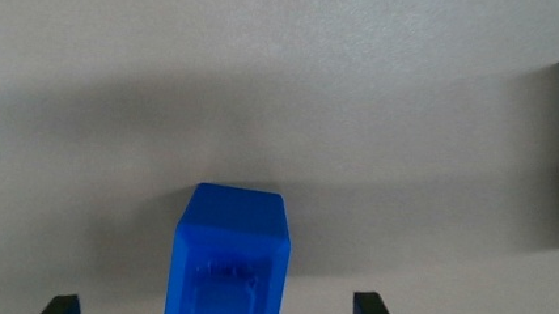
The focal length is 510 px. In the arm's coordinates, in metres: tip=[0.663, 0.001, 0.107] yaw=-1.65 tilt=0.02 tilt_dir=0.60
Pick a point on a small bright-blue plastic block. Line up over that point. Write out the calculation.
Small bright-blue plastic block: at (231, 251)
Going straight down, the gripper lands at: (230, 244)
Error right in the image ≈ -0.001 m
Error up in the image ≈ -0.003 m
Image right, in the arm's axes = (cos(yaw), sin(yaw)) = (cos(-1.65), sin(-1.65)) = (-0.079, -0.997)
Image up, in the arm's axes = (-sin(yaw), cos(yaw)) = (0.997, -0.079)
Move = error right · image right + error up · image up = -0.001 · (-0.079, -0.997) + (-0.003) · (0.997, -0.079) = (-0.003, 0.001) m
Target = tip + move = (0.663, 0.001) + (-0.003, 0.001) = (0.660, 0.002) m
Distance to move = √((-0.003)² + 0.001²) = 0.003 m
Lined up before the move (within 0.02 m)? 0.003 < 0.02, so yes
